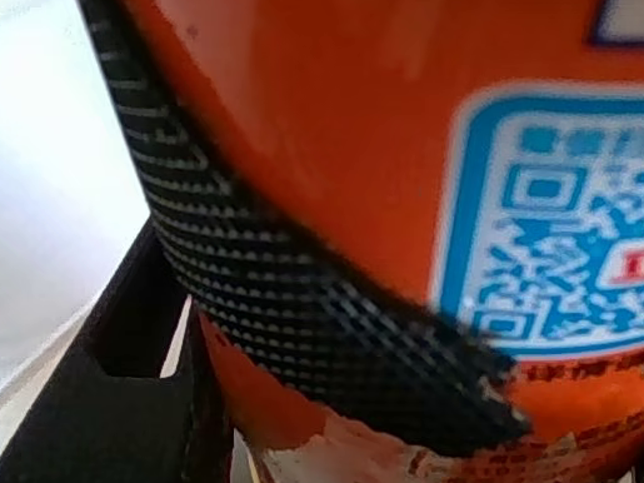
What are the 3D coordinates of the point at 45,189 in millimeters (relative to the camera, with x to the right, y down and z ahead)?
(-171, -33, 506)

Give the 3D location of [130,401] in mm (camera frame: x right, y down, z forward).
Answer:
(-21, 17, 90)

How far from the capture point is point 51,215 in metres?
0.52

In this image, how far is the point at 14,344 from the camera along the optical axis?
56.4cm

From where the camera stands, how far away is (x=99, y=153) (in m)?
0.52

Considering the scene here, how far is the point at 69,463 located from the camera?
0.08 metres

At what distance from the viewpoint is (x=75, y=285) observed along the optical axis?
0.57m

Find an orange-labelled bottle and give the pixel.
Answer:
[342,30]

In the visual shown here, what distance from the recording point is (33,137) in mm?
480

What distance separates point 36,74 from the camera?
1.500ft

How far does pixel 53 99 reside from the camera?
473 mm
